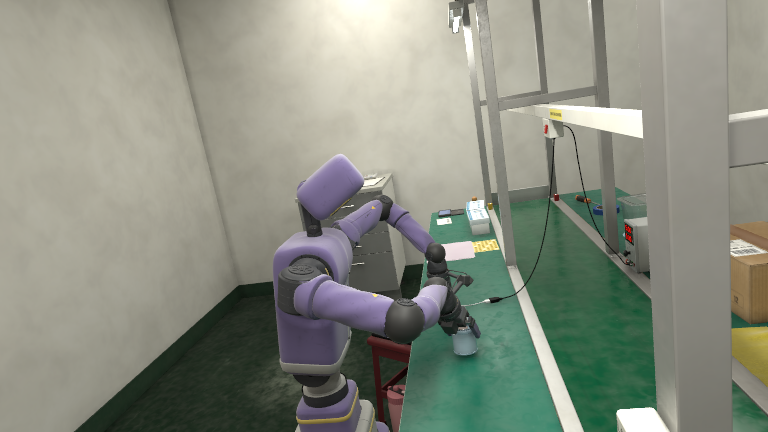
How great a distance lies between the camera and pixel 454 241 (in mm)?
2210

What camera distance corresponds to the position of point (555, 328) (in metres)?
1.278

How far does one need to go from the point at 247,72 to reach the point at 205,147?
714mm

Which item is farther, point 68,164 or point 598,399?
point 68,164

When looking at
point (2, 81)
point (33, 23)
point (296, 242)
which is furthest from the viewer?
point (33, 23)

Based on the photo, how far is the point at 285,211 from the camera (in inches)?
156.78

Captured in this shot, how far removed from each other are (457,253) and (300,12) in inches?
97.70

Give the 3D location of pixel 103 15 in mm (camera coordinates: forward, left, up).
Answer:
(2969, 1739, 1243)

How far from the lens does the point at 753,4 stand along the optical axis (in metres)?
2.897

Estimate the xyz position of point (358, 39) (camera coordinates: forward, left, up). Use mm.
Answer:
(3581, 191, 1320)

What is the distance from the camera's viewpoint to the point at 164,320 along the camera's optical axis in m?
3.153

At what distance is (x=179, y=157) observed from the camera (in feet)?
11.730

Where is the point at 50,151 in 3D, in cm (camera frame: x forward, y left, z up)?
(244.5, 170.3, 32.9)

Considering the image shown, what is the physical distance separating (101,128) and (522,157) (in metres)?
2.833

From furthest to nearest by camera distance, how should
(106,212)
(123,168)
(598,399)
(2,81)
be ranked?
(123,168) > (106,212) > (2,81) > (598,399)

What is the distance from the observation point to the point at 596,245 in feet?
6.036

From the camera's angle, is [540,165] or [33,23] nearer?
[33,23]

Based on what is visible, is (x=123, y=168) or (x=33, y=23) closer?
(x=33, y=23)

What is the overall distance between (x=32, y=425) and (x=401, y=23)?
10.538 ft

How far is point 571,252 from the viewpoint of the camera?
1.810 m

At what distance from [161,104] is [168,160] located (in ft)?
1.335

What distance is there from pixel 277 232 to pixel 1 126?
6.895 ft

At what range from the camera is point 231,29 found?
3.686 m
